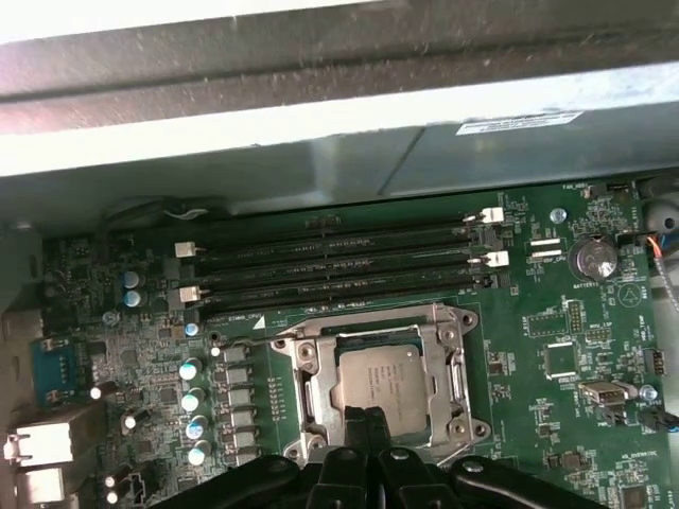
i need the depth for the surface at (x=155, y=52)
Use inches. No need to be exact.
2 inches

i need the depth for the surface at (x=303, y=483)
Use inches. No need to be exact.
4 inches

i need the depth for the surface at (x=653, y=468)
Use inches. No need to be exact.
8 inches

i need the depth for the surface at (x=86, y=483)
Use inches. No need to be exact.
8 inches

